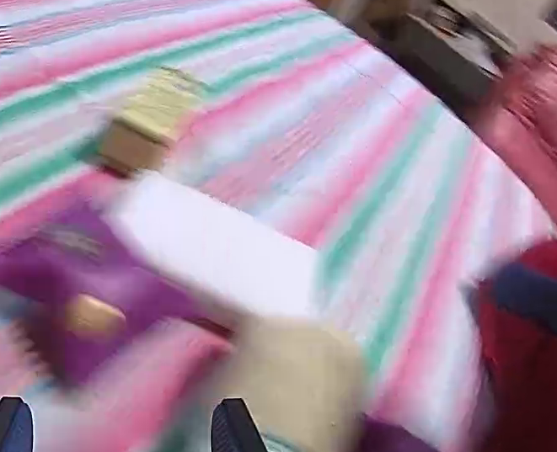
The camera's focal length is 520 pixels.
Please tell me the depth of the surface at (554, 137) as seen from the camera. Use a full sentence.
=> Looking through the camera, the surface at (554, 137) is about 1044 mm away.
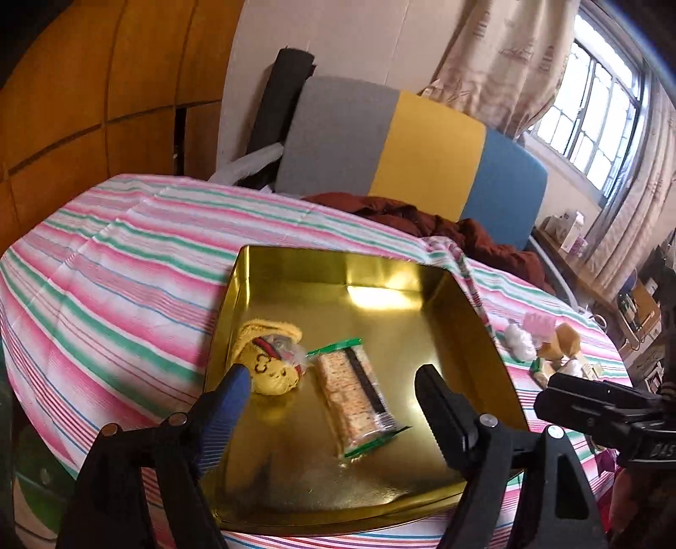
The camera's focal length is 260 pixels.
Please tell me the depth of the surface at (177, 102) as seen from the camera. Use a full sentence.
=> Looking through the camera, the surface at (177, 102) is about 702 mm away.
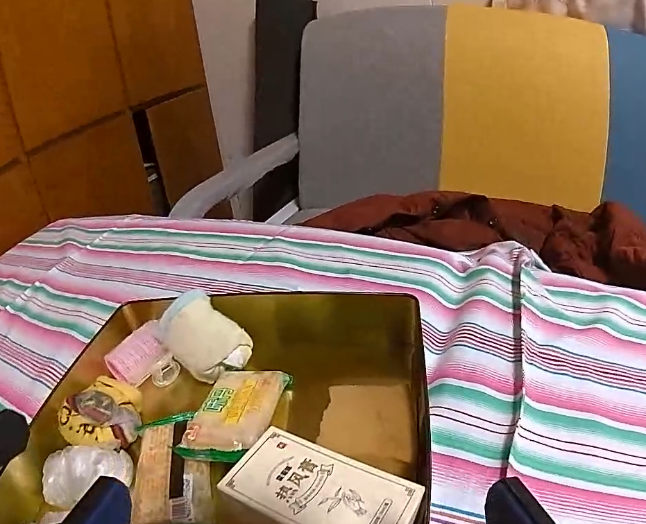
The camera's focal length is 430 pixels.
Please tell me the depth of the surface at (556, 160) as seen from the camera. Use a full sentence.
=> Looking through the camera, the surface at (556, 160) is about 819 mm away.
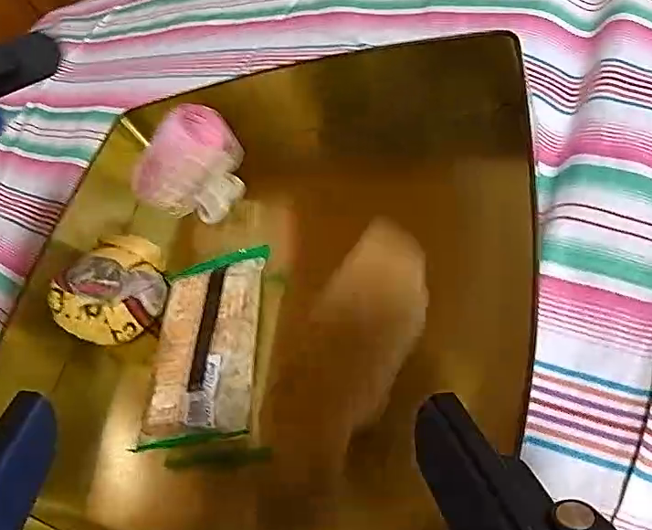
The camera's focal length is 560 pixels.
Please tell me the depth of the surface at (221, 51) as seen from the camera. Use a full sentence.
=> Looking through the camera, the surface at (221, 51) is about 457 mm away.
